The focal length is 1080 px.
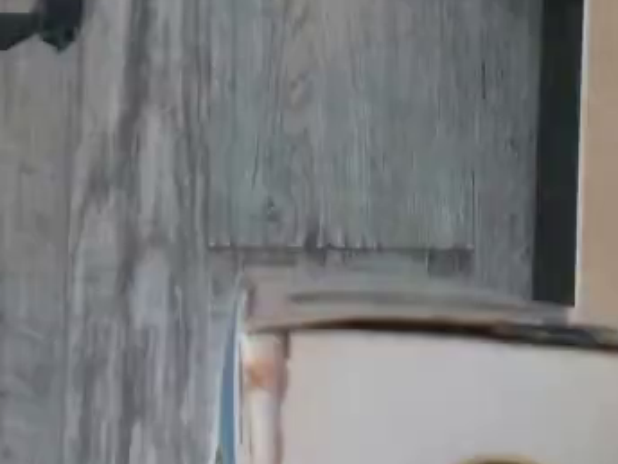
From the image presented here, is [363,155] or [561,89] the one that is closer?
[561,89]

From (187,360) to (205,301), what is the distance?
3.0 centimetres

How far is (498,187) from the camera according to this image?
21.36 inches

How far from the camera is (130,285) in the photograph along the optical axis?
532 mm

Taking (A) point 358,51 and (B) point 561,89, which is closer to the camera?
(B) point 561,89

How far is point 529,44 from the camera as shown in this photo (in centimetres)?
54.5

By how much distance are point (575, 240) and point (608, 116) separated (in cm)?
5.4

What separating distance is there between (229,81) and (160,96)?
0.035 meters

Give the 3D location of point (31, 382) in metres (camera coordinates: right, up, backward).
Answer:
(-0.137, -0.074, -0.530)

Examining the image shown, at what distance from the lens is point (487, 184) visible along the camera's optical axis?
21.35 inches

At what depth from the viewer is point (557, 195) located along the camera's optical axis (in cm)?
49.9

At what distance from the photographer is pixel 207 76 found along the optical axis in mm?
535

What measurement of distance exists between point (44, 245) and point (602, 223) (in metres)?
0.263

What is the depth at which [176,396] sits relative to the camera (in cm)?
53.3

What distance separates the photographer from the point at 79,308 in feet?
1.743

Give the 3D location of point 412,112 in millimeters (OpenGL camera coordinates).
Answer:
(51, 59, -541)

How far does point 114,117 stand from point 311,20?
110 mm

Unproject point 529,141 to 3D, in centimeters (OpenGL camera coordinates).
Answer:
(10.8, 4.5, -54.4)

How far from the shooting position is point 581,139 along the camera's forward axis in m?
0.467

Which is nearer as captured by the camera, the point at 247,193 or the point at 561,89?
the point at 561,89

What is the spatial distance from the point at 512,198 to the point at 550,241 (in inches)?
1.54
